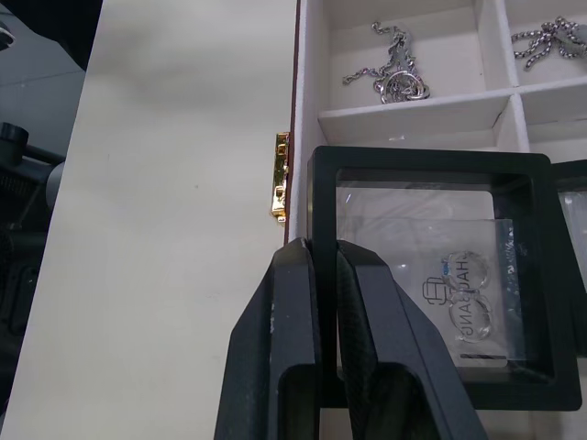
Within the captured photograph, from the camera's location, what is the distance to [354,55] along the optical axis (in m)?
0.20

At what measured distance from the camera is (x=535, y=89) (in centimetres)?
13.5

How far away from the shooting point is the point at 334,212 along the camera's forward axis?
3.92 inches

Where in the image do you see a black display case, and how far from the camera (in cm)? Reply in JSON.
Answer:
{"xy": [439, 274], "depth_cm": 10.6}

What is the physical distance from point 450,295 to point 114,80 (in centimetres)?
25.6

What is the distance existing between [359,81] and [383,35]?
0.03 metres

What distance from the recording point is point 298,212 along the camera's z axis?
12.0 cm

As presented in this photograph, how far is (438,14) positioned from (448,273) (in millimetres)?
150

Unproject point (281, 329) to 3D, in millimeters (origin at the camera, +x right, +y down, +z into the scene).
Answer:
(-2, 19, 62)

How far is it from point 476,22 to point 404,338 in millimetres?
182

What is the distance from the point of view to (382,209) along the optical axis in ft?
0.37

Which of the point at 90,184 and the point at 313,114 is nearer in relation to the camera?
the point at 313,114

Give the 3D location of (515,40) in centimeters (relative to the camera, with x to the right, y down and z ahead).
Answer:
(10.8, -8.7, 17.0)

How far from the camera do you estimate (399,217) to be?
0.11 metres

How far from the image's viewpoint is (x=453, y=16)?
0.600 feet

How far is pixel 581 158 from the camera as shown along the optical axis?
14.7 cm
